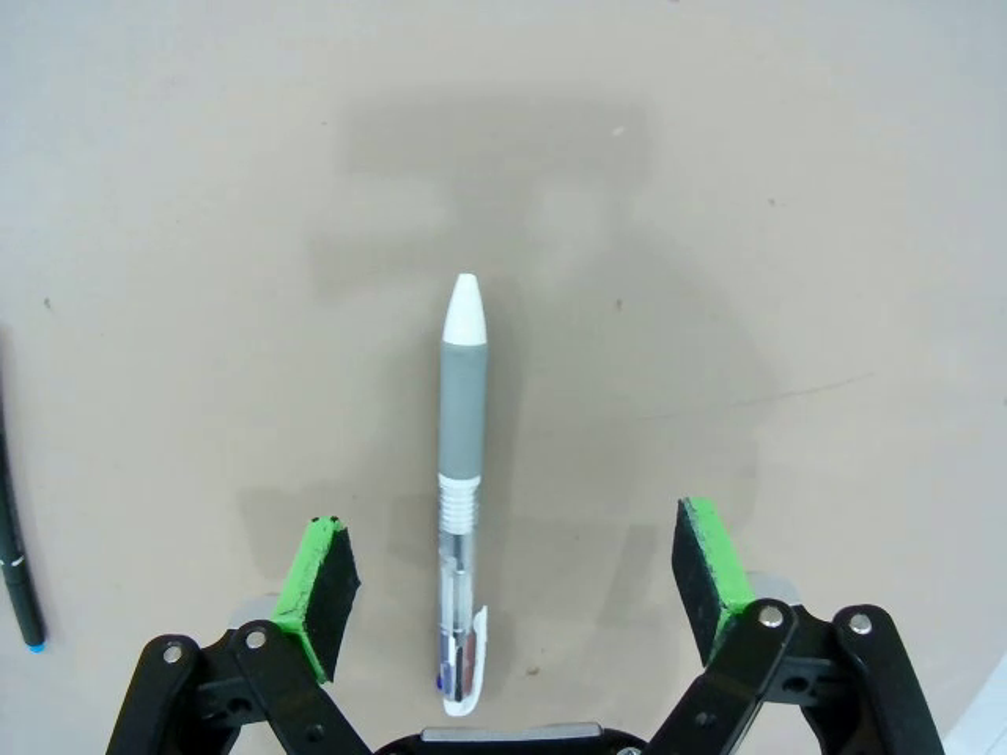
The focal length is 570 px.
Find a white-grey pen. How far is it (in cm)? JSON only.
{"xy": [460, 474], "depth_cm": 14.4}
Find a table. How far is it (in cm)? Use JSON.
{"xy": [787, 220], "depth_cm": 14.2}
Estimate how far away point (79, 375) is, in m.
0.14
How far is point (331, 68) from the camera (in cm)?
12.2
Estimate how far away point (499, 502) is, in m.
0.16
